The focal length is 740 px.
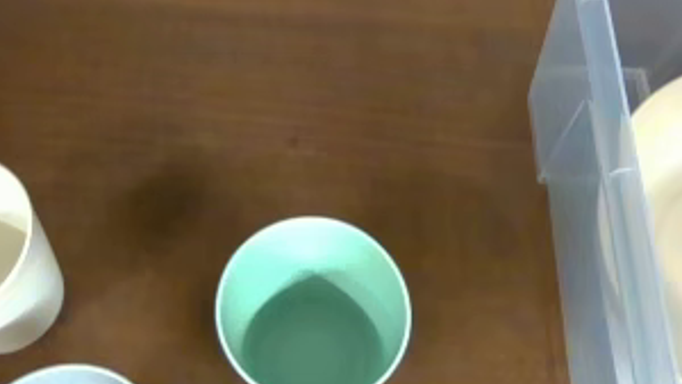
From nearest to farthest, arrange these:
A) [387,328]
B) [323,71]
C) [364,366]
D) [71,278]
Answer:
[387,328]
[364,366]
[71,278]
[323,71]

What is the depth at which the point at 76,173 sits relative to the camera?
40.7 centimetres

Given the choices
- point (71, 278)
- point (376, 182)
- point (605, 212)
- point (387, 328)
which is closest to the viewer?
point (605, 212)

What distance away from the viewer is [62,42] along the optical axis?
0.45 metres

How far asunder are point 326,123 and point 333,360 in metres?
0.14

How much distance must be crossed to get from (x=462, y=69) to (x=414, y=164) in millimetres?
73

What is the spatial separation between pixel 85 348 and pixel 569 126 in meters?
0.26

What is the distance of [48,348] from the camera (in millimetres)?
363

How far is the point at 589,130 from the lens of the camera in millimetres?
287

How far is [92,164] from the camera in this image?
409 mm

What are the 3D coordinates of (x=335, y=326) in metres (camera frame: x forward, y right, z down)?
(0.363, -0.003, 0.066)

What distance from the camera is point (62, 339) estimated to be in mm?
365

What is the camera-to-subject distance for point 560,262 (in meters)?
0.39

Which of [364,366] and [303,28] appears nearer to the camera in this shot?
[364,366]

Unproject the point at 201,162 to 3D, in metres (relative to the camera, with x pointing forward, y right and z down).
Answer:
(0.413, -0.078, -0.017)

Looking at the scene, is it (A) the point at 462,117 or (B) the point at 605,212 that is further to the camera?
(A) the point at 462,117

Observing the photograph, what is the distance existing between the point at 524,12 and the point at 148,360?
0.31 meters

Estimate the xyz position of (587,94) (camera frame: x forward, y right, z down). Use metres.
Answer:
(0.294, 0.098, -0.039)

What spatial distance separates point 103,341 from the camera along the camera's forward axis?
36.6cm

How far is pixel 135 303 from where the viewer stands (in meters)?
0.38

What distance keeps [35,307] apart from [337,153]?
0.583 ft
